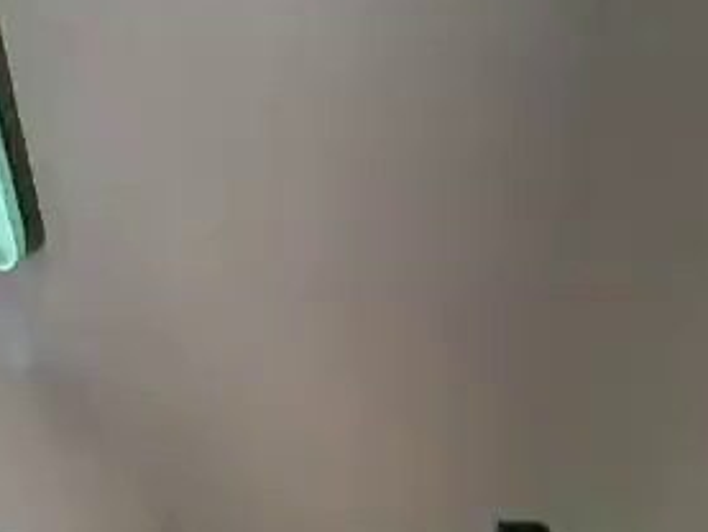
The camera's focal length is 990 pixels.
The surface at (162, 259) and the surface at (139, 3): which is further from the camera? Answer: The surface at (162, 259) is deeper.
Looking at this photo, what's the depth of the surface at (346, 200) in m? A rough figure will do. Answer: 0.41 meters, roughly.
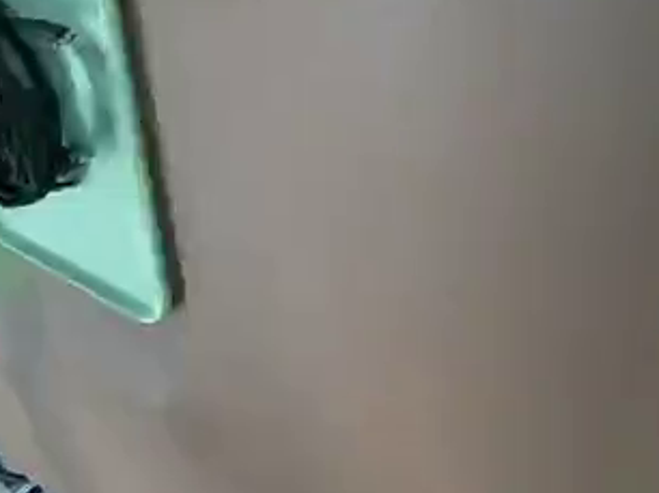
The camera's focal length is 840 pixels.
The surface at (67, 291) and the surface at (367, 209): which is further from the camera? Answer: The surface at (67, 291) is deeper.
Looking at this photo, what's the depth of the surface at (571, 18) in m? A rough figure will do. Answer: 0.30 meters, roughly.
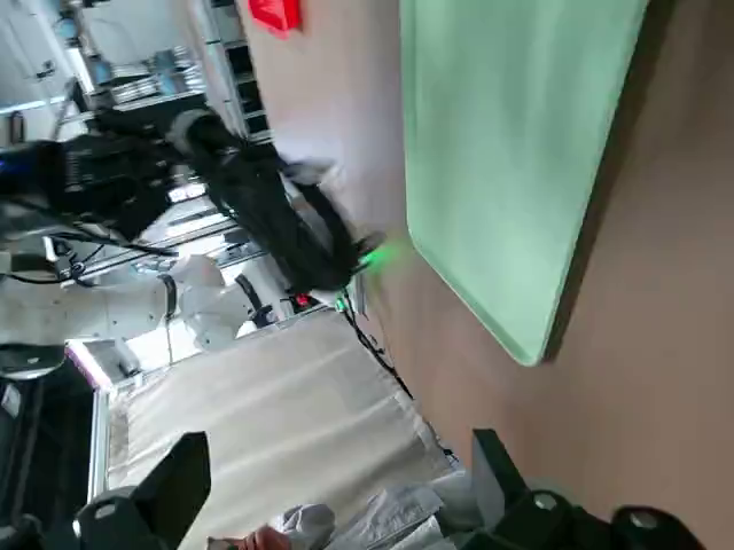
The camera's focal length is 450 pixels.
The surface at (309, 383) and the surface at (145, 177): which is further from the camera? Answer: The surface at (309, 383) is deeper.
Looking at this photo, what's the depth of the surface at (225, 487) in m? A rough figure will do. Answer: 1.47 meters, roughly.
